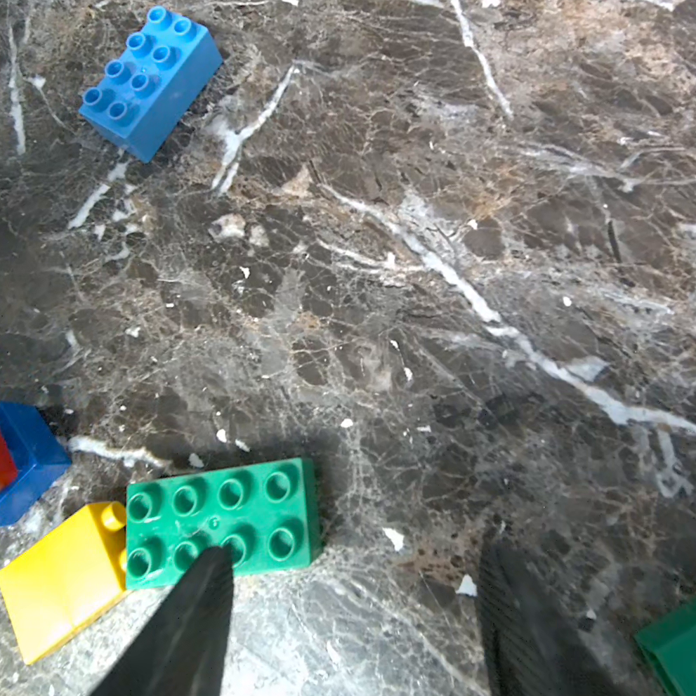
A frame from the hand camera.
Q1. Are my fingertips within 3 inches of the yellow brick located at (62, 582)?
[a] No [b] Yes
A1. [a] No

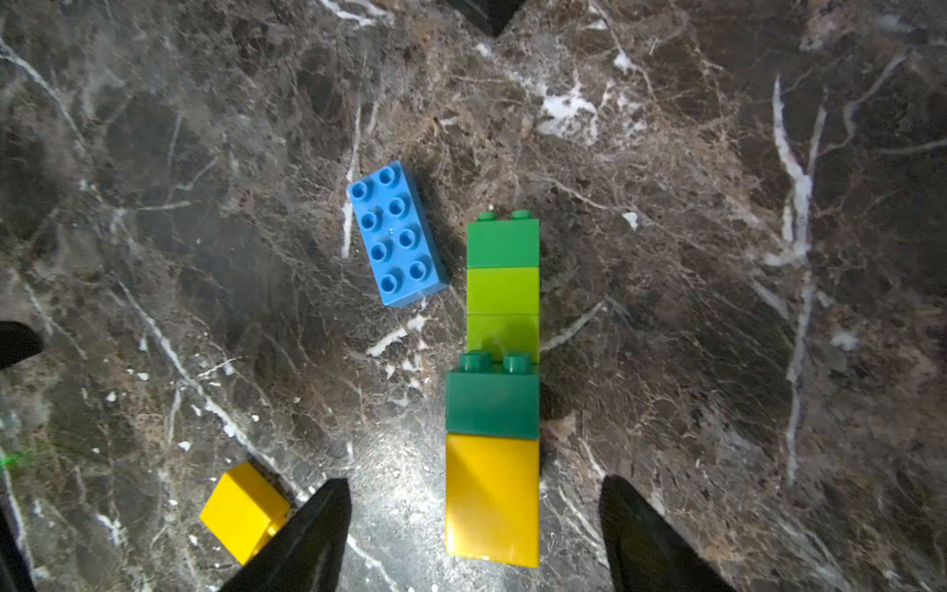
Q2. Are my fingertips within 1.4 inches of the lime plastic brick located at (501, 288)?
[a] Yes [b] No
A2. [b] No

